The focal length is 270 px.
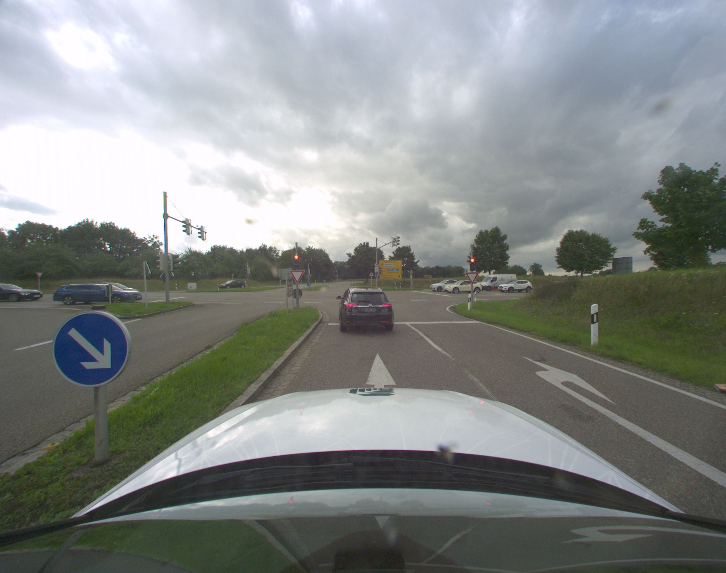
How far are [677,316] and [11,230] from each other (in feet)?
275

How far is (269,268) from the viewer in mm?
69167

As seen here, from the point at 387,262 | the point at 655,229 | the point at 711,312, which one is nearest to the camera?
the point at 711,312

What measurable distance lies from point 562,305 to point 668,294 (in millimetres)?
3937

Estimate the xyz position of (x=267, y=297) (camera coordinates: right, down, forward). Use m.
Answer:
(-9.61, 1.22, 25.87)

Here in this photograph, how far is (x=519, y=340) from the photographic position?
7.46 metres

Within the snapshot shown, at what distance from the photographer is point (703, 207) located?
12.9 metres

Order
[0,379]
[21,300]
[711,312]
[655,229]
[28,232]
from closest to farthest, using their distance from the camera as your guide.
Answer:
[0,379], [711,312], [655,229], [21,300], [28,232]

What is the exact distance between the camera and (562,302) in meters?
12.6

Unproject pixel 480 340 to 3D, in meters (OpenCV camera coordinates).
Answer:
(3.09, 1.50, 7.44)

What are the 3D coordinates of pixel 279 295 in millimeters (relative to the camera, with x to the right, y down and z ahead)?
(-9782, 1116, 29894)

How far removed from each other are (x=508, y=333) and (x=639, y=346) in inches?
116

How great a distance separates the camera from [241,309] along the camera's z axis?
16687 millimetres

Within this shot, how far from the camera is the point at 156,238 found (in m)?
63.9

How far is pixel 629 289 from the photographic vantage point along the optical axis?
9.89 meters

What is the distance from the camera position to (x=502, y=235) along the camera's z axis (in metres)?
49.5

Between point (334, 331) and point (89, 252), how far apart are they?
7081 centimetres

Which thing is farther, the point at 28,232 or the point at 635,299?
the point at 28,232

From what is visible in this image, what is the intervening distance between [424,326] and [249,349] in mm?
6172

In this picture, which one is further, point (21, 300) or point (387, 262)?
point (387, 262)

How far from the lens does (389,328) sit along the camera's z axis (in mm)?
8597

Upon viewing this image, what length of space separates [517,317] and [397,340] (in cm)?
830
